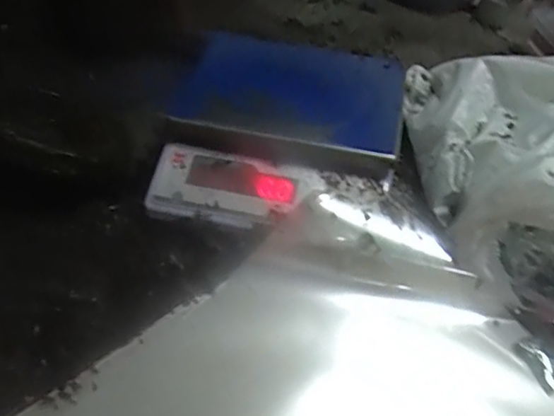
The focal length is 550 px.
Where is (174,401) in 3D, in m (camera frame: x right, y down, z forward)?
(-0.099, 0.187, 0.530)

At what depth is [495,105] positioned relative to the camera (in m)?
0.700

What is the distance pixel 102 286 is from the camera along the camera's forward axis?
60.4 cm

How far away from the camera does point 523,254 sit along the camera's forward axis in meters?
0.591

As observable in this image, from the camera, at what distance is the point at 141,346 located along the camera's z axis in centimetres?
55.6

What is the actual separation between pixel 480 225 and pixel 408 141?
0.232 metres

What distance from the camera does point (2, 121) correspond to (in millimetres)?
606

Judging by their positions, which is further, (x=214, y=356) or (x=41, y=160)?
(x=41, y=160)

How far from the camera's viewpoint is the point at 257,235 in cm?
61.3

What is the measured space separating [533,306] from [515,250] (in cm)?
6.2

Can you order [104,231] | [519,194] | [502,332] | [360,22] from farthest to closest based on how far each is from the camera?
[360,22] → [104,231] → [502,332] → [519,194]

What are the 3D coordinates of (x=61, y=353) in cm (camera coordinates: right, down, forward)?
(-21.5, 14.5, 54.6)

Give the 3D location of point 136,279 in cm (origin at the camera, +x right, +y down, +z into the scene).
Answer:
(-15.5, 7.8, 60.5)

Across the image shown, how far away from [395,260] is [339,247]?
6.1cm

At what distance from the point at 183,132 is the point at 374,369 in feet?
1.126

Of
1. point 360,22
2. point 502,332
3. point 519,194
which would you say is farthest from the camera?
point 360,22

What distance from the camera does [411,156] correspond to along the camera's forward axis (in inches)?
29.80

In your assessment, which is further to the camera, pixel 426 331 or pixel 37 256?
pixel 37 256

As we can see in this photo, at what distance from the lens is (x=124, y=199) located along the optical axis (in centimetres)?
67.3

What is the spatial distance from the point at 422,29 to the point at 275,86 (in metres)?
0.423

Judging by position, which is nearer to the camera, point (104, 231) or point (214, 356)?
point (214, 356)

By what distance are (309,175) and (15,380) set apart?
372 mm

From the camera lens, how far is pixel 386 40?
1006mm
